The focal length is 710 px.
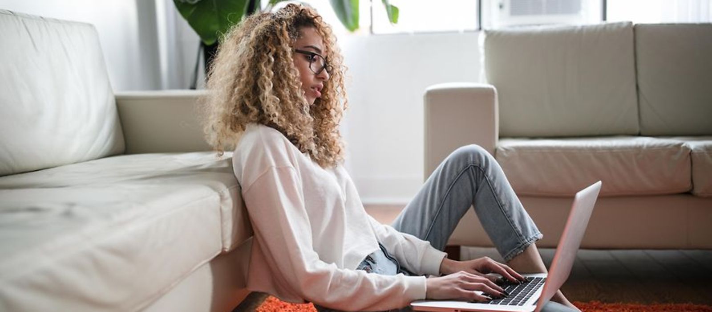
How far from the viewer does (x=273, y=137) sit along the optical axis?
1271 mm

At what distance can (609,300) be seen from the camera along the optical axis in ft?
6.47

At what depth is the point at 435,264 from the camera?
1.47 m

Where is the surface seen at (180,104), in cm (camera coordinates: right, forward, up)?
(-56, 228, 17)

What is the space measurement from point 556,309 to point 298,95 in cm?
62

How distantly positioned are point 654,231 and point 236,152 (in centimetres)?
136

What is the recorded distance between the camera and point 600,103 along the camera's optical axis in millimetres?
2658

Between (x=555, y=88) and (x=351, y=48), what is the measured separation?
1337 mm

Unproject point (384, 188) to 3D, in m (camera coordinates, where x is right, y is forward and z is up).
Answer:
(0.16, 3.85, -0.17)

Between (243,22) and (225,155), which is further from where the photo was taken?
(225,155)

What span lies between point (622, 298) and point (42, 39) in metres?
1.74

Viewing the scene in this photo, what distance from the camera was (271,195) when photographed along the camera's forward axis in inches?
47.9

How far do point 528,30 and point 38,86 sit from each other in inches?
70.3

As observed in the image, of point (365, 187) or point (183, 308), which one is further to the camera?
point (365, 187)

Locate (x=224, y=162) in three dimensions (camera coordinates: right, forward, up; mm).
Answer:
(-314, 1691, -14)

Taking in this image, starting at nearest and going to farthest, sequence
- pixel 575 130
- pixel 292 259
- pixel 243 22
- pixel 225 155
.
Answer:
pixel 292 259 → pixel 243 22 → pixel 225 155 → pixel 575 130

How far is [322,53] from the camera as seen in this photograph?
1461 mm

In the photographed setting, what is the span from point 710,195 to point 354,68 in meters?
2.05

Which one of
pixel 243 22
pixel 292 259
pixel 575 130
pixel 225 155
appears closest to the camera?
pixel 292 259

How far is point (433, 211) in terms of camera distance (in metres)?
1.58

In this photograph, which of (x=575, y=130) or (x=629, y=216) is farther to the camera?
(x=575, y=130)

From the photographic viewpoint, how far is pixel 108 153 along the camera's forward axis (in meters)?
2.13

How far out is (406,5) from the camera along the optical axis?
3785 millimetres
